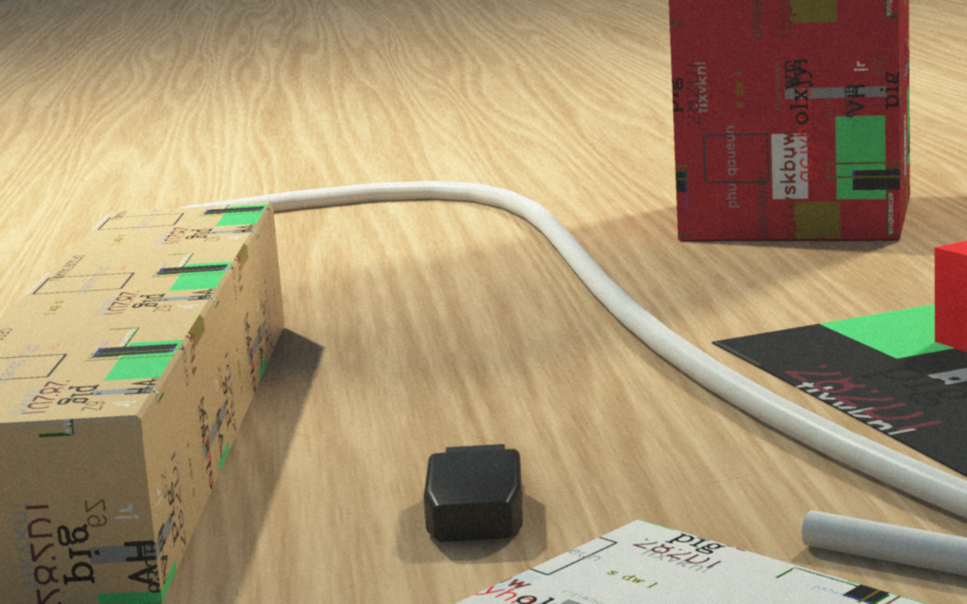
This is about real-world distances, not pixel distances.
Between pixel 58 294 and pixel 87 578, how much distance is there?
10.3cm

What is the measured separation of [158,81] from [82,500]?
787 millimetres

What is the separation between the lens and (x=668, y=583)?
301mm

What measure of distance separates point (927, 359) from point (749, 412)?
0.195 ft

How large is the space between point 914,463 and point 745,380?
0.214ft

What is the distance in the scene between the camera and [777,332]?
47.3cm

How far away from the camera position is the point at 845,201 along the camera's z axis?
565 millimetres

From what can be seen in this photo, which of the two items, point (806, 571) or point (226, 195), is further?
point (226, 195)

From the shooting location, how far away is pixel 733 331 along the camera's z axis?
0.478 metres

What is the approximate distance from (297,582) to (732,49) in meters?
0.285

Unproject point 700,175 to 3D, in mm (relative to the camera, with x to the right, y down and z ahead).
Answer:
(69, -40, 576)

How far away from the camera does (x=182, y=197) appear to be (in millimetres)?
715

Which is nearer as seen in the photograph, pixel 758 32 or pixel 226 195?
pixel 758 32

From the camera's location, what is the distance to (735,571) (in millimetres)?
304

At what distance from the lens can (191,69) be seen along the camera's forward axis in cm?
113.0

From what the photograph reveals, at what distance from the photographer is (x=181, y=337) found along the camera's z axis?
1.210 ft

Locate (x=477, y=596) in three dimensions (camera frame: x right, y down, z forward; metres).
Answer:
(-0.001, 0.049, 0.301)

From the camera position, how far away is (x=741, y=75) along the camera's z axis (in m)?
0.564

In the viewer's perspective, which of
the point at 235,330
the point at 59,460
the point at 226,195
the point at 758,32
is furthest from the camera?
the point at 226,195

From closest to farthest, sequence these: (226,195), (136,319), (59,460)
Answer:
1. (59,460)
2. (136,319)
3. (226,195)

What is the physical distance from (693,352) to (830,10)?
161mm

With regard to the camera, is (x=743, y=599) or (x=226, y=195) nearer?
(x=743, y=599)

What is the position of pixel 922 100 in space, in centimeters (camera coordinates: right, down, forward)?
(20.2, -9.3, 82.9)
